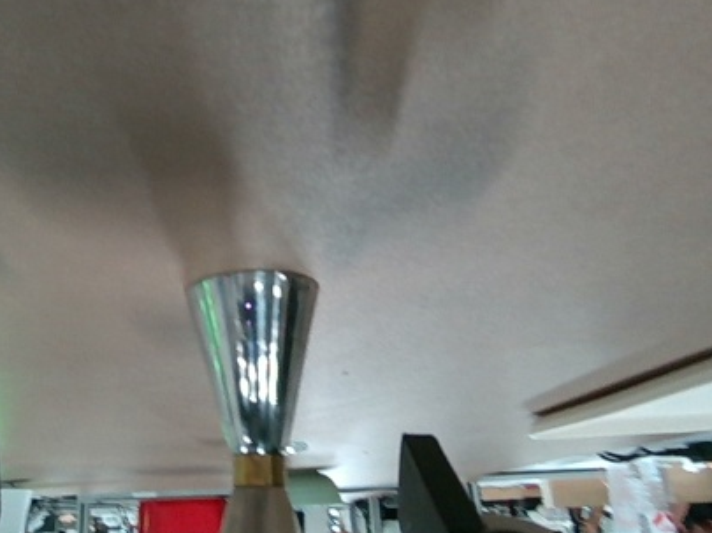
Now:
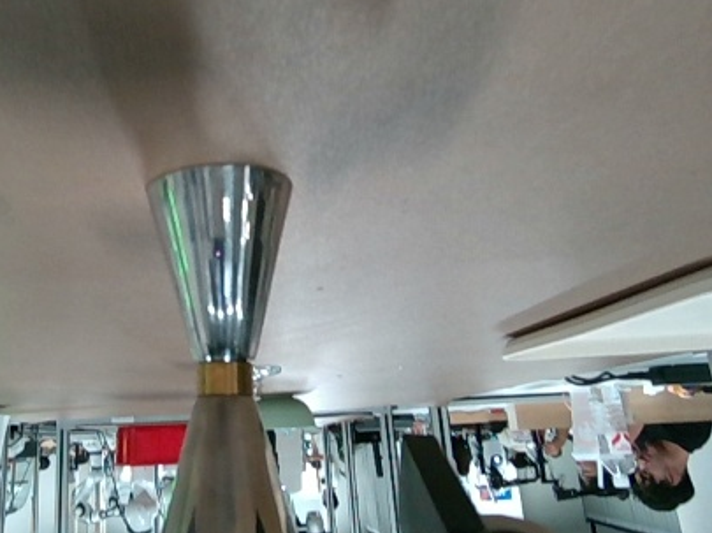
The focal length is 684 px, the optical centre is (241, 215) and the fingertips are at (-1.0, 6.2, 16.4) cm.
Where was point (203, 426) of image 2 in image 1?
[239, 516]
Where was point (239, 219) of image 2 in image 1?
[271, 320]
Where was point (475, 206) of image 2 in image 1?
[491, 300]
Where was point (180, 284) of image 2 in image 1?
[216, 379]
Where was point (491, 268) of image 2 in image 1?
[512, 353]
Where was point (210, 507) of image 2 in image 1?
out of view
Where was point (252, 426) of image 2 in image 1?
[285, 515]
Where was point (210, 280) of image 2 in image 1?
[244, 377]
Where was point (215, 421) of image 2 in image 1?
[250, 511]
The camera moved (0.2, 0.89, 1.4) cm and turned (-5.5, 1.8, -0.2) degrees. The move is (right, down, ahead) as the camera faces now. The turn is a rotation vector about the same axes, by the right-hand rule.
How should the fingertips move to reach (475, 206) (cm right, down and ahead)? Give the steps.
Match in image 1: (491, 300)
Lens distortion: small
With the camera's turn undone = (491, 300) rotated by (5.5, -1.8, 0.2) degrees = (465, 234)
Parallax in y = 234 - 206 = 28 px
Pixels from centre = 234 - 215 = 19 px
Depth = (focal length × move down - pixels from centre × move ahead) / parallax = (684 × 0.89 - 19 × 1.4) / 28 = (608.76 - 26.6) / 28 = 582.16 / 28 = 20.8 cm
Right of the camera = (x - centre x) × depth / focal length = (475 - 241) × 20.8 / 684 = 7.1 cm
Down from the camera = (y - centre y) × depth / focal length = (206 - 215) × 20.8 / 684 = -0.3 cm
From the fingertips = (right, down, depth) - fingertips = (7.1, -0.3, 20.8) - (-1.0, 6.2, 16.4) = (8.1, -6.5, 4.4) cm
If I closed now, would that point be between the fingertips? no
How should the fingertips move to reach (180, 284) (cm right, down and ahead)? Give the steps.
Match in image 1: (216, 379)
Lens distortion: small
With the camera's turn undone = (216, 379) rotated by (5.5, -1.8, 0.2) degrees = (195, 311)
Parallax in y = 311 - 284 = 27 px
Pixels from centre = 311 - 215 = 96 px
Depth = (focal length × move down - pixels from centre × move ahead) / parallax = (684 × 0.89 - 96 × 1.4) / 27 = (608.76 - 134.4) / 27 = 474.36 / 27 = 17.6 cm
Right of the camera = (x - centre x) × depth / focal length = (180 - 241) × 17.6 / 684 = -1.6 cm
Down from the camera = (y - centre y) × depth / focal length = (284 - 215) × 17.6 / 684 = 1.8 cm
From the fingertips = (right, down, depth) - fingertips = (-1.6, 1.8, 17.6) - (-1.0, 6.2, 16.4) = (-0.6, -4.4, 1.2) cm
If I closed now, would that point be between the fingertips? no
